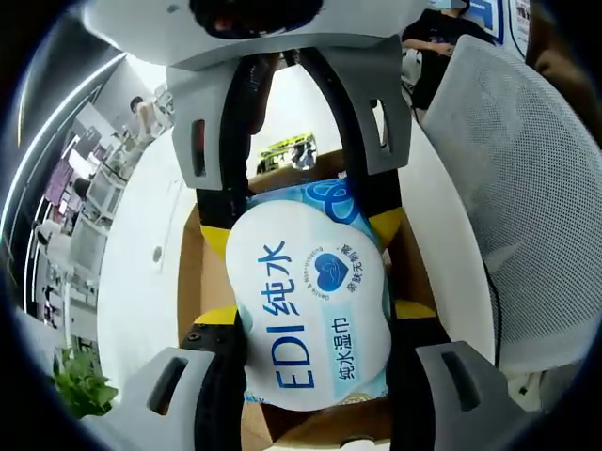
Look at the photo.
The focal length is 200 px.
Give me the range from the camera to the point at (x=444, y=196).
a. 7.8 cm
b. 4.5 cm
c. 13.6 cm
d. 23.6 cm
d

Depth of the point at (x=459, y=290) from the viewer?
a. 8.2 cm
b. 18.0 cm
b

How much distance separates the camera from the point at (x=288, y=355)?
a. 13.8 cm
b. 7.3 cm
b

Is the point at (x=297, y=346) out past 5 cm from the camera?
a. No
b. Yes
b

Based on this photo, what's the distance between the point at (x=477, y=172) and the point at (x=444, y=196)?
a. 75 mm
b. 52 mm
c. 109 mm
a

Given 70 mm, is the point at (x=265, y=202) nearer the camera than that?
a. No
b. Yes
a

